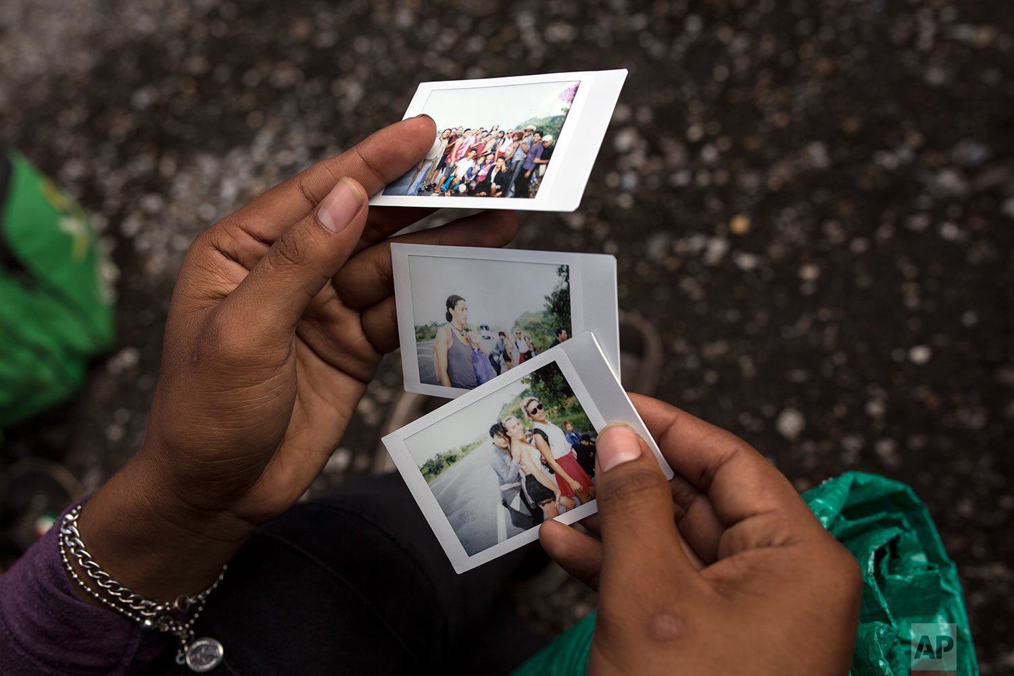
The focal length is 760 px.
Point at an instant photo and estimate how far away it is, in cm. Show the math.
Location: (515, 452)
Edge pixels: (426, 517), (614, 377)
Size in the image = sqrt((614 - 426)**2 + (517 - 377)**2) = 234 px
Actual size ~ 8.6 cm
Distance from the camera = focal length * actual size / size in the image = 760 * 8.6 / 234 = 27.9 cm
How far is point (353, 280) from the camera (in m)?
0.30
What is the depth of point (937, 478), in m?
0.40
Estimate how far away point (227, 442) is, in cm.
25.4
